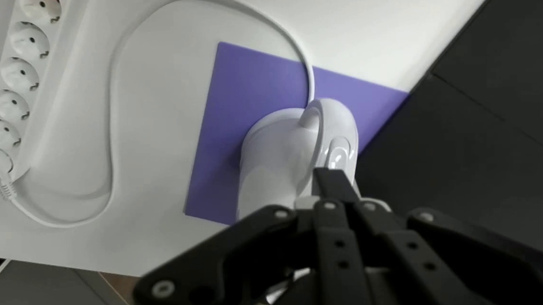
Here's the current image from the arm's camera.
Query: Determine the distance from the point at (306, 40) to the point at (1, 263).
a: 84.6 inches b: 333.5 inches c: 42.6 inches d: 168.0 inches
Result: c
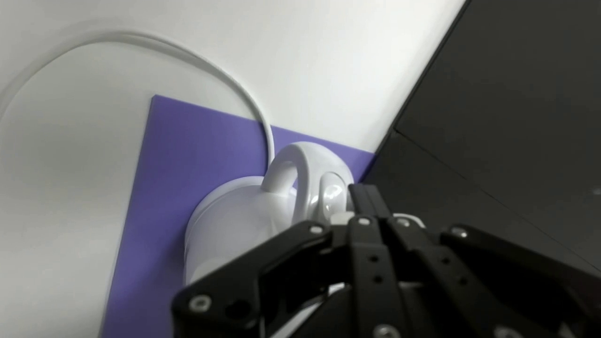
Query: Determine the distance from the point at (142, 19) to the point at (298, 96).
a: 5.9 inches b: 1.0 inches c: 3.3 inches d: 1.8 inches
Result: a
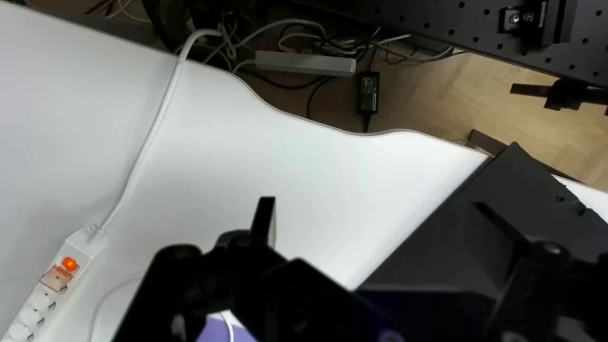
Query: Determine the distance from the point at (358, 182) to the point at (227, 210).
a: 7.9 inches b: 13.7 inches
Result: a
